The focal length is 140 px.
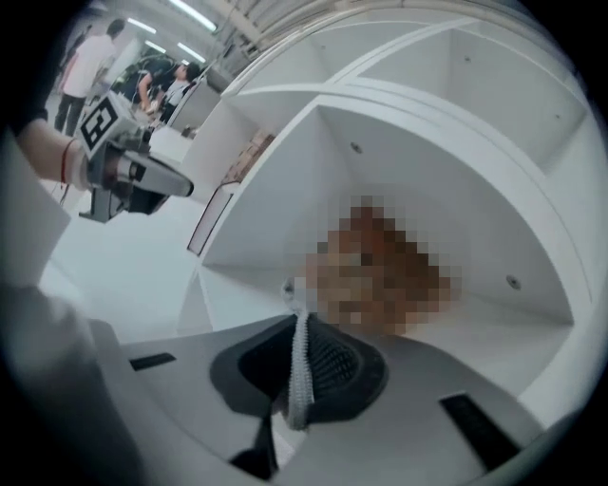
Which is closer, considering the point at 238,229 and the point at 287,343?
the point at 287,343

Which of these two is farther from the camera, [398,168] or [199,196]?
[199,196]

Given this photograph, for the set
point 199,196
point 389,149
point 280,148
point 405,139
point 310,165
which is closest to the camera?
point 405,139

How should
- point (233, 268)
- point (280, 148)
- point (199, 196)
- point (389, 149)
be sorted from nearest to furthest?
point (389, 149) < point (280, 148) < point (233, 268) < point (199, 196)

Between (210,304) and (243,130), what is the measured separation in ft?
2.601

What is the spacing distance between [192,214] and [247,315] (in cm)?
67.3

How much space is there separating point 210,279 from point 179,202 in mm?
693

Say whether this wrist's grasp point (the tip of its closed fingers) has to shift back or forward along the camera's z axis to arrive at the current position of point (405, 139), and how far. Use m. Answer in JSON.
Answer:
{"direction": "back", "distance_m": 0.040}

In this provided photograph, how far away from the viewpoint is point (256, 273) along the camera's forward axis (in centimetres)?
24.1

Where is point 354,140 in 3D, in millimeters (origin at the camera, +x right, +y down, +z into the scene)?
(47, -98, 114)

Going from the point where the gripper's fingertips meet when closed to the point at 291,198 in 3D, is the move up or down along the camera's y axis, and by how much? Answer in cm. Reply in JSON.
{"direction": "up", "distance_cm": 11.1}

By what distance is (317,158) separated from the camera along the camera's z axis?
0.153m

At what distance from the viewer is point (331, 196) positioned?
217 mm

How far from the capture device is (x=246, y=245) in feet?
0.635

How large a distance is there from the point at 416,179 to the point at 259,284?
0.246m

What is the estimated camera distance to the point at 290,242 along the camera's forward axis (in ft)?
0.814

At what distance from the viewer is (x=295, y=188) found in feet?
0.556

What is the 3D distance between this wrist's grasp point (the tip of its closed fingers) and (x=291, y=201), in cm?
13.2

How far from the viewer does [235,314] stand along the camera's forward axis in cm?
15.9

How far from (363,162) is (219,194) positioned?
1.303 ft

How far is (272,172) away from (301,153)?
3.8cm

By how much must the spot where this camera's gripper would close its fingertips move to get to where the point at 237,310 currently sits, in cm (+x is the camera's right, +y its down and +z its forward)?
(-8.1, 3.5, 6.0)

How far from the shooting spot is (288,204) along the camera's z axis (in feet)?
0.601

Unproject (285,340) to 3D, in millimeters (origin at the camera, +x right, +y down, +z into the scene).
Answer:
(-14, 66, 86)

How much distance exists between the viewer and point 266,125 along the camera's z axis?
43.7 cm

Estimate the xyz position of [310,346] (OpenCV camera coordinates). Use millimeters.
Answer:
(4, 79, 95)

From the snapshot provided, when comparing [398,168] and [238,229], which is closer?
[398,168]
